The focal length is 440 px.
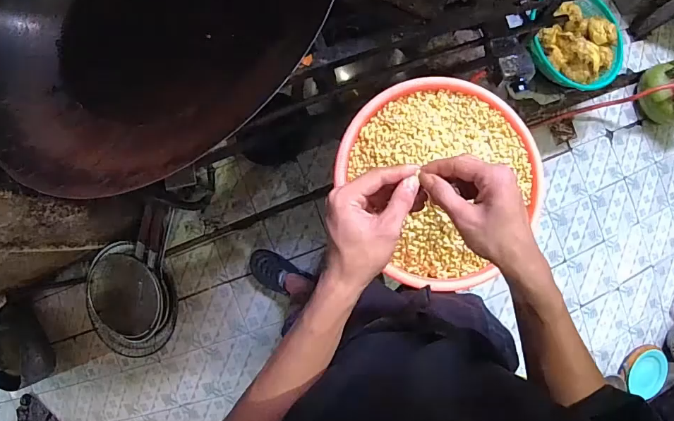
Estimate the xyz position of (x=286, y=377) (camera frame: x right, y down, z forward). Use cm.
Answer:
(-5.0, 15.7, 39.0)

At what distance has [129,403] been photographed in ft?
4.931

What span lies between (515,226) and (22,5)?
1.208 meters

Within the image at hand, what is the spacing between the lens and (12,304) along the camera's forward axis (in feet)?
4.682

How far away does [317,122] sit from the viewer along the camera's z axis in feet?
5.073

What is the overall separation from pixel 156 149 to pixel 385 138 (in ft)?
1.388

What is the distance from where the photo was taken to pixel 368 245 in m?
0.386

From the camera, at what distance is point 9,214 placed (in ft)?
2.718

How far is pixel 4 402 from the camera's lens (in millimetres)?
1500

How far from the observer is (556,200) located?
155.3 cm

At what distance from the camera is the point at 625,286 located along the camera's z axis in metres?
1.494

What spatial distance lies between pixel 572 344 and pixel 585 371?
3.8 cm

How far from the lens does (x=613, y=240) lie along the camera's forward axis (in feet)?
4.988

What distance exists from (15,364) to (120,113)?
1187 millimetres

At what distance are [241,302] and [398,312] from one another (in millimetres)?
1086

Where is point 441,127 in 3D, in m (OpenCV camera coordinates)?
(0.185, -0.148, 0.754)

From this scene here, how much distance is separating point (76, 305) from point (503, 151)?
167.9 cm

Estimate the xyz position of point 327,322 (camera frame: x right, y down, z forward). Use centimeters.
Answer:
(-1.0, 10.4, 39.7)
